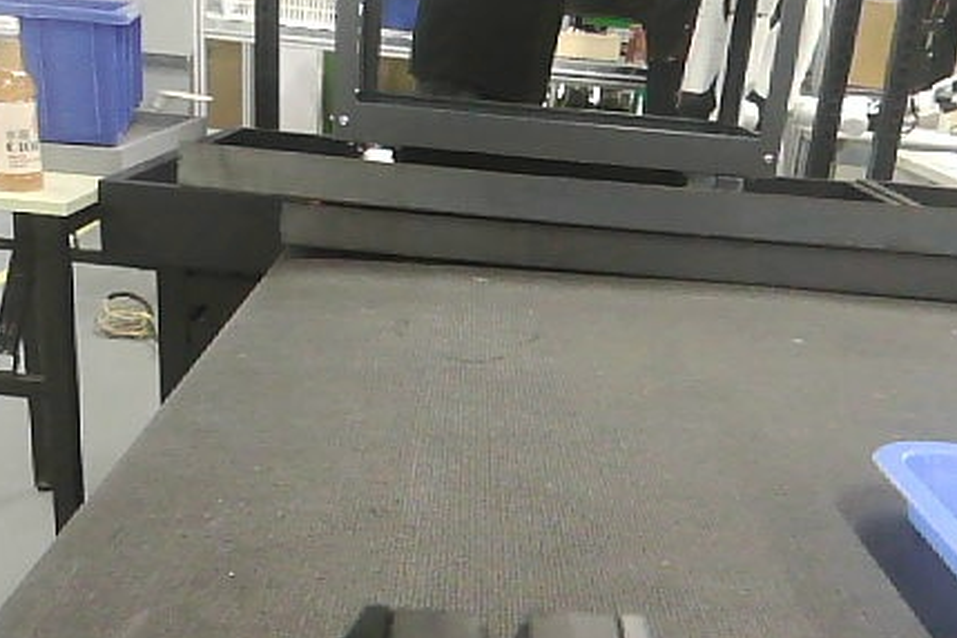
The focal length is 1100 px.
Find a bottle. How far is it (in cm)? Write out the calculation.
Pixel: (7, 103)
Endpoints: (0, 15), (14, 191)
Size in pixels = sqrt((14 - 0)**2 + (191 - 15)**2) = 177 px
Actual size ~ 18.7 cm
Distance from the camera = focal length * actual size / size in pixels = 1100 * 18.7 / 177 = 116.2 cm
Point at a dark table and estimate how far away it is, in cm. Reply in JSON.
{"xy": [460, 456], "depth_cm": 56.8}
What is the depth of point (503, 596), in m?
0.435
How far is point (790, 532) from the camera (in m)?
0.512
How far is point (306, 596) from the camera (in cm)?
42.0
